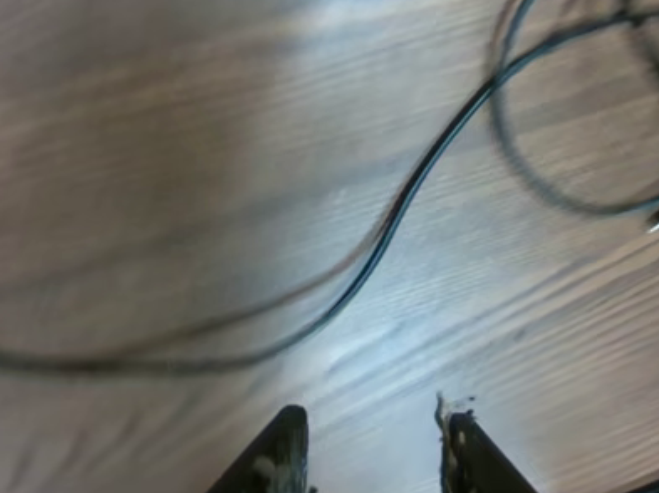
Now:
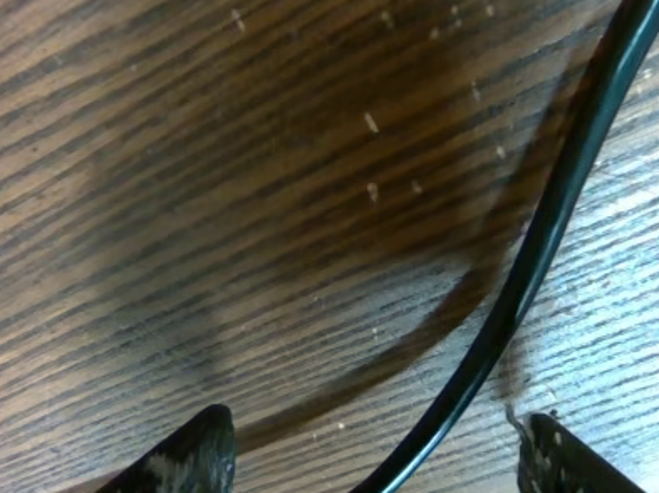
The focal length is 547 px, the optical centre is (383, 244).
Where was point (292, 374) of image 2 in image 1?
[292, 282]
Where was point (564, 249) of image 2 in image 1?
[393, 244]
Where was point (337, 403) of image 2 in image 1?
[307, 296]
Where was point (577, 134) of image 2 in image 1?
[400, 209]
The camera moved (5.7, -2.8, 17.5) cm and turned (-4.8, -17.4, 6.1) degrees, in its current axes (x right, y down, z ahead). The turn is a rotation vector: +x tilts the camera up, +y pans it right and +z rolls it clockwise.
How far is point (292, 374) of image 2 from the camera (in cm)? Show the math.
In image 1: (292, 282)
Lens distortion: small
With the camera's turn undone = (292, 282) rotated by (4.8, 17.4, -6.1) degrees = (461, 236)
Parallax in x = 461 - 292 = 169 px
Pixels from centre = 461 - 383 = 78 px
Depth = (focal length · move right - pixels from centre · move ahead) / parallax = (547 · 5.7 - 78 · 17.5) / 169 = (3117.9 - 1365) / 169 = 1752.9 / 169 = 10.4 cm
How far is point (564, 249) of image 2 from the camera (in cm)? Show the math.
In image 1: (393, 244)
Lens distortion: small
With the camera's turn undone = (393, 244) rotated by (4.8, 17.4, -6.1) degrees = (563, 186)
Parallax in y = 186 - 249 = -63 px
Pixels from centre = 186 - 244 = -58 px
Depth = (focal length · move down - pixels from centre · move ahead) / parallax = (547 · (-2.8) - (-58) · 17.5) / (-63) = (-1531.6 - (-1015)) / (-63) = -516.6 / (-63) = 8.2 cm
